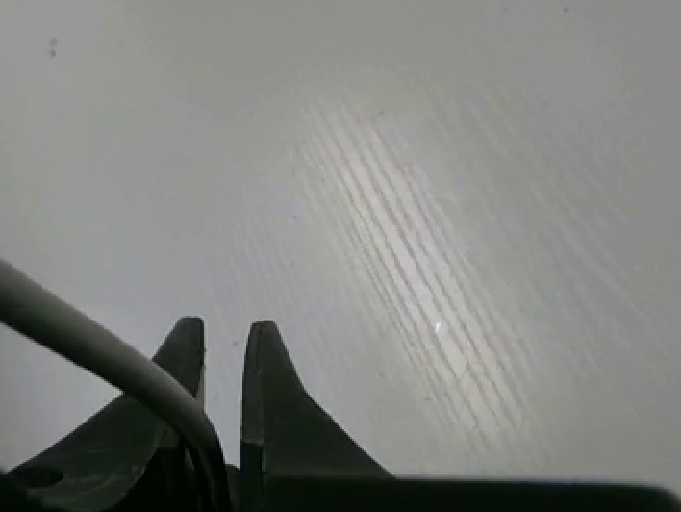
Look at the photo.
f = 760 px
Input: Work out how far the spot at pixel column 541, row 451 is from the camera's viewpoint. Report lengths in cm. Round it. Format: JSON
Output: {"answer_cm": 22}
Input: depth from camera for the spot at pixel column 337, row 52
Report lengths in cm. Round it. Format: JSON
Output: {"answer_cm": 28}
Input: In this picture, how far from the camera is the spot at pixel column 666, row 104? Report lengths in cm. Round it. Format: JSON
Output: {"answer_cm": 25}
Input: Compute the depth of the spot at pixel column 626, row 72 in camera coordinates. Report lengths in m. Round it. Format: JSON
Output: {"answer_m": 0.25}
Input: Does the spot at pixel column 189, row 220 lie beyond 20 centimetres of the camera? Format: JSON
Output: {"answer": true}
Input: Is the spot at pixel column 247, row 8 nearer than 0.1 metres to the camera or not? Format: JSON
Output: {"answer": false}
